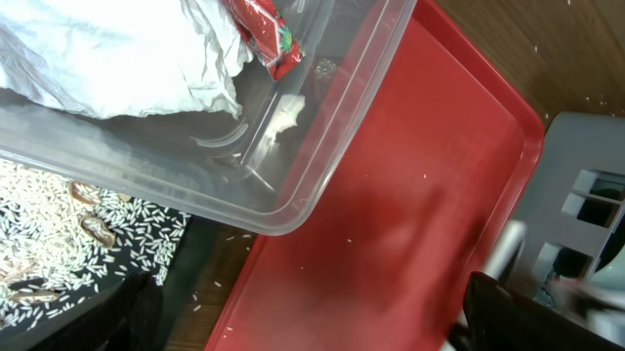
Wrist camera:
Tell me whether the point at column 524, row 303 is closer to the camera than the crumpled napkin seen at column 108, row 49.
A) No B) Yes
B
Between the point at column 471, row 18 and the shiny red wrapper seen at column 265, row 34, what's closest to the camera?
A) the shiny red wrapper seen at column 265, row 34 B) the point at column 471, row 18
A
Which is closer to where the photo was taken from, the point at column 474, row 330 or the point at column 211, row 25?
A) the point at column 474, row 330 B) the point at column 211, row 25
A
